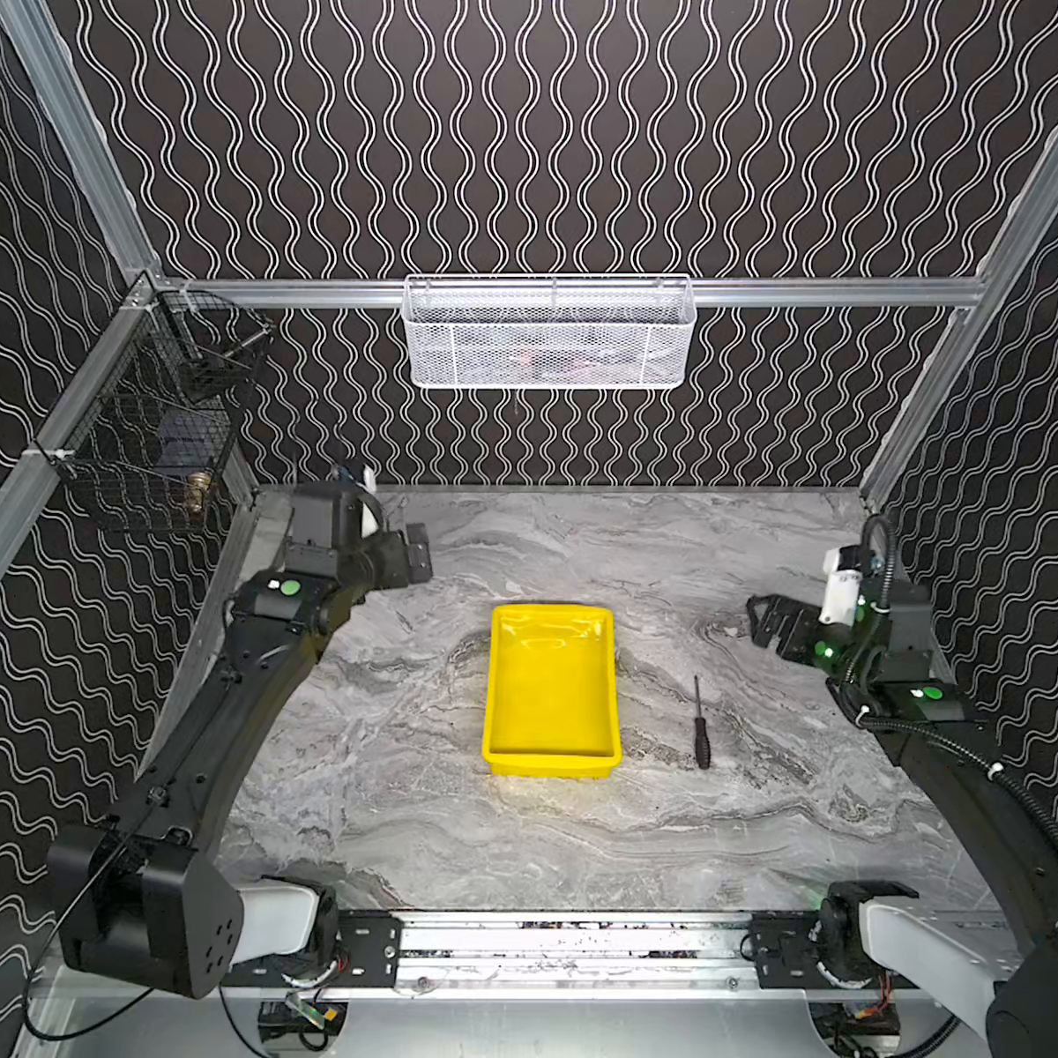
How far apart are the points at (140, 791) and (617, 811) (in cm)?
59.9
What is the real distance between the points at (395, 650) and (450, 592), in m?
0.14
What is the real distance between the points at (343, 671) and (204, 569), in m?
0.35
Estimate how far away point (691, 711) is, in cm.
95.6
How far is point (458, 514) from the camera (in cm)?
119.6
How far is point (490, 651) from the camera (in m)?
0.93
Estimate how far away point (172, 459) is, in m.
0.86
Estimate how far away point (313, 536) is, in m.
0.59
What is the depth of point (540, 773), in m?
0.89
